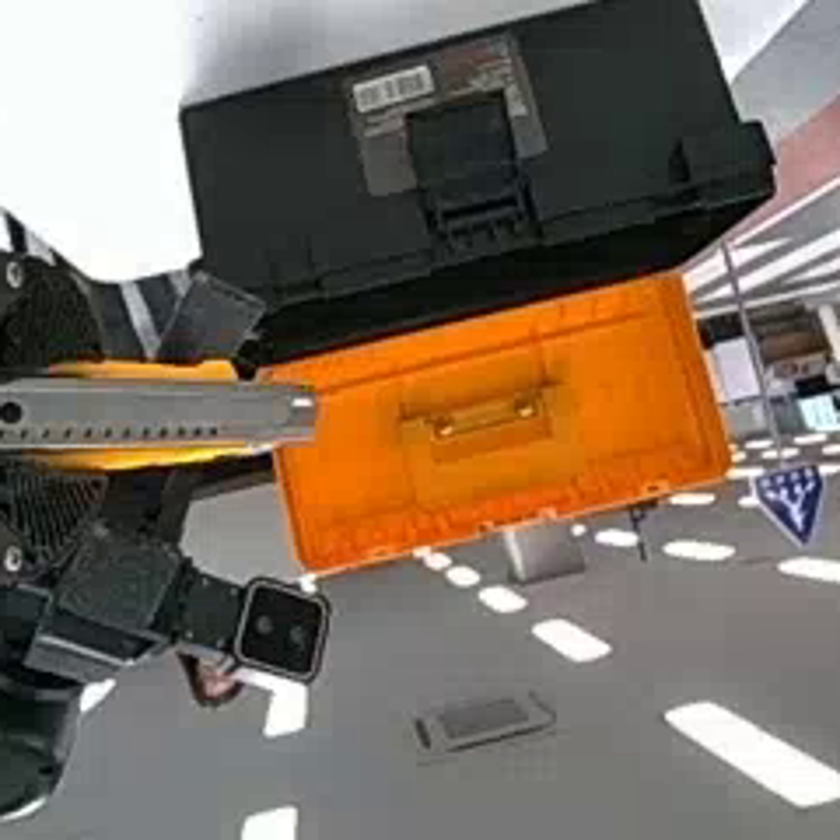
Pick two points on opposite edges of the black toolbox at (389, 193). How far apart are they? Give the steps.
Real span ≈ 32.4 cm
Edges: (204, 238), (732, 112)
Span in the image = √((732 - 204)² + (238 - 112)²) = 543 px
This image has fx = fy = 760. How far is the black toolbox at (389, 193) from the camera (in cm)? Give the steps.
Distance = focal length × real span / span in the image = 760 × 32.4 / 543 = 45.3 cm
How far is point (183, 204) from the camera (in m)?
0.635
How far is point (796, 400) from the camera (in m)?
9.772
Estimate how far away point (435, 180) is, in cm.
45.0
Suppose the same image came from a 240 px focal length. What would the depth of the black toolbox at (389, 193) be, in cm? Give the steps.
Distance = focal length × real span / span in the image = 240 × 32.4 / 543 = 14.3 cm
